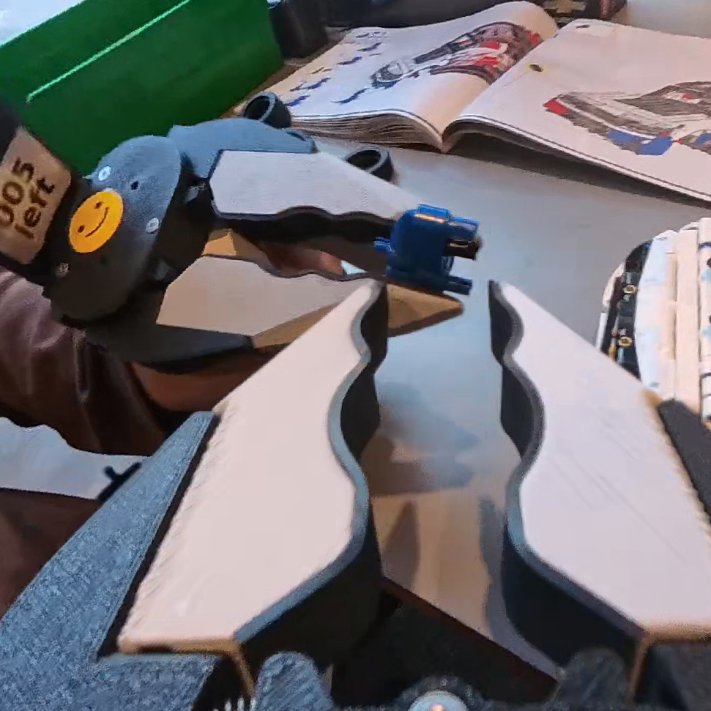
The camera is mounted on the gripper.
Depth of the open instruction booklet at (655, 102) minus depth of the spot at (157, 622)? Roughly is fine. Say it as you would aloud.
Thirty-two centimetres.

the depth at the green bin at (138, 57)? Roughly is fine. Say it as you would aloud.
Fifty-five centimetres.

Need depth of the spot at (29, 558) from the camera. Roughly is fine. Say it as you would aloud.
Twenty-nine centimetres.

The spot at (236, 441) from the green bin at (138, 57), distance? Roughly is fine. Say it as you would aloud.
Fifty-five centimetres.

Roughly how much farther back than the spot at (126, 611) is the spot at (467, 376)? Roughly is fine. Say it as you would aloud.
Twenty-three centimetres.

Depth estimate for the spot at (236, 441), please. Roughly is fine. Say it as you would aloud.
Nine centimetres.

